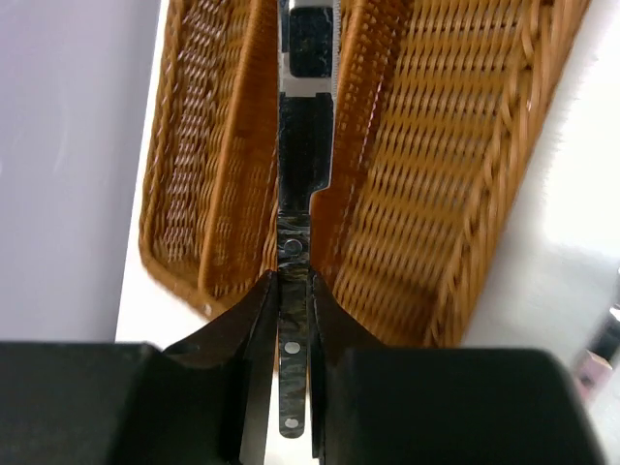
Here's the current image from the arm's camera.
### Please tell me the depth of the knife at [305, 145] as seen from the camera. Answer in millimeters. No need to be exact.
about 115 mm

### Depth estimate for the surface at [201, 371], please. Answer in millimeters. No need to be exact.
about 44 mm

### Q: distance between the surface at [481, 102] and the knife at [305, 145]? Answer in millimeters. No need to be exact.
about 152 mm

### Depth ordering question: the surface at [570, 42] in front of the surface at [103, 253] relative to the camera? True or false?
true

